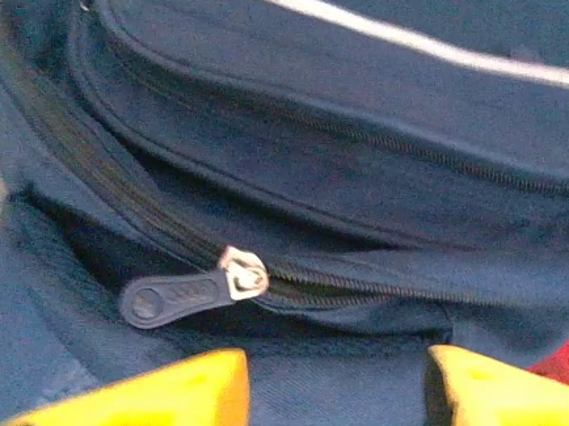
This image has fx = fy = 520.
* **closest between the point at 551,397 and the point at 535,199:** point at 551,397
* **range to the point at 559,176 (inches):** 7.4
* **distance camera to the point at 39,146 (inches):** 6.4
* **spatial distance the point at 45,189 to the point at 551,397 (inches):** 6.0
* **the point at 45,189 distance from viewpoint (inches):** 6.6
